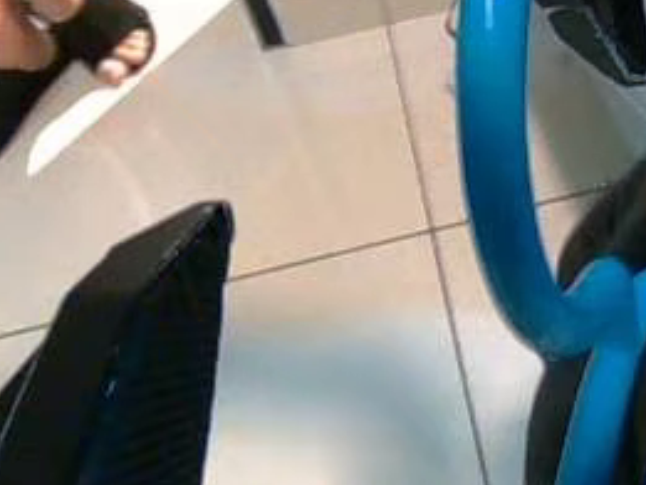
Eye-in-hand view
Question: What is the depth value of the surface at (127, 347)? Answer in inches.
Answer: Approx. 3.4 inches.

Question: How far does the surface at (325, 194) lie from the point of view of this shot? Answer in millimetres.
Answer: Approx. 1075 millimetres.

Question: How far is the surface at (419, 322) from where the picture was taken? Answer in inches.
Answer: Approx. 37.3 inches.

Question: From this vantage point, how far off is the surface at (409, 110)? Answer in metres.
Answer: Approx. 1.108 metres.

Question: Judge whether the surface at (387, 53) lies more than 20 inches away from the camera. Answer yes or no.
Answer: Yes.

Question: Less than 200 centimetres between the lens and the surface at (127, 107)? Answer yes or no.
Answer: Yes.

